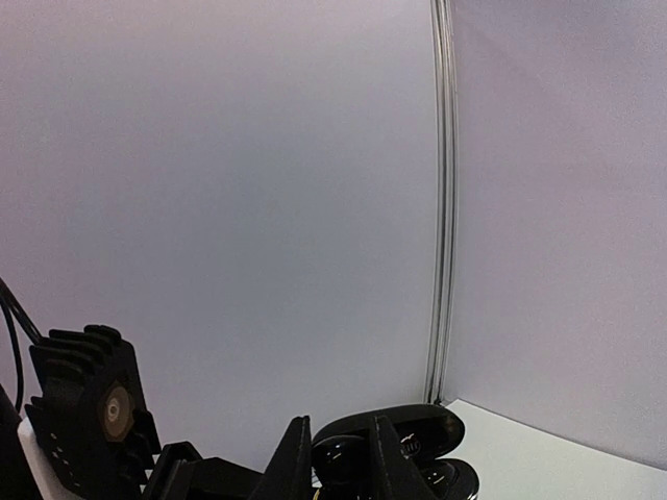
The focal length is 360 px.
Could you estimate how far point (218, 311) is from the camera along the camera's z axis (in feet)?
1.47

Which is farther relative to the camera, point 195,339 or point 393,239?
point 393,239

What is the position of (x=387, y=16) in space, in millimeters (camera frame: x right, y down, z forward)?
(99, -443, 573)

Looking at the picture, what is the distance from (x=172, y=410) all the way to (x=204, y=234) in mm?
241

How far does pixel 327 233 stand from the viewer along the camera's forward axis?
545 millimetres

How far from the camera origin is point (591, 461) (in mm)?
438

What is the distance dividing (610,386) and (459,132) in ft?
1.88

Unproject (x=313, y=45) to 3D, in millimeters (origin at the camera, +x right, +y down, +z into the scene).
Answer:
(-34, -314, 487)

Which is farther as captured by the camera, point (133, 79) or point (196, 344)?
point (196, 344)

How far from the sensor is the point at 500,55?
0.57 m

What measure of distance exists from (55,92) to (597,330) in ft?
2.80

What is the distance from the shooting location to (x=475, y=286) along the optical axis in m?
0.68

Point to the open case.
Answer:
(450, 482)

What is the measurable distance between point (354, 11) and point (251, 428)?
2.332 ft

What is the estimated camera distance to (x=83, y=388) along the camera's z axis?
0.06 m

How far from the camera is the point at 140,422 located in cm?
8.9

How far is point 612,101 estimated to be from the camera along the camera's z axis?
1.402 ft

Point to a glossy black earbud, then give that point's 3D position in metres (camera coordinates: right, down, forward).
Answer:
(340, 458), at (0.001, 0.058, 0.086)

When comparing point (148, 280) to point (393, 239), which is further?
point (393, 239)
